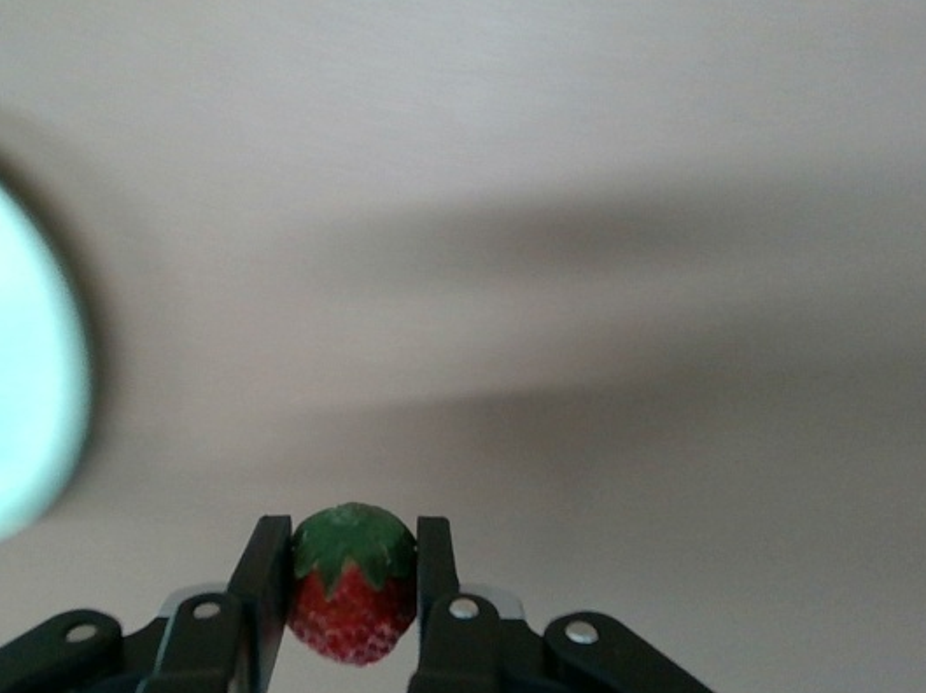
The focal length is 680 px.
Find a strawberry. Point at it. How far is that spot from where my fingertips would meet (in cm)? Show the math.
Where the fingertips would meet: pixel (351, 556), depth ≈ 16.4 cm
Strawberry: pixel (356, 553), depth ≈ 14.1 cm
Ahead = object depth − fingertip depth = 14.1 − 16.4 = -2.3 cm
Right of the fingertips ≈ 0.2 cm
Down from the fingertips ≈ -0.9 cm
Total distance = √(ahead² + right² + down²) = √((-2.3)² + 0.2² + (-0.9)²) = 2.5 cm
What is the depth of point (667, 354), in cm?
25.2
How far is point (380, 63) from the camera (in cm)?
24.5
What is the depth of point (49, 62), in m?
0.266
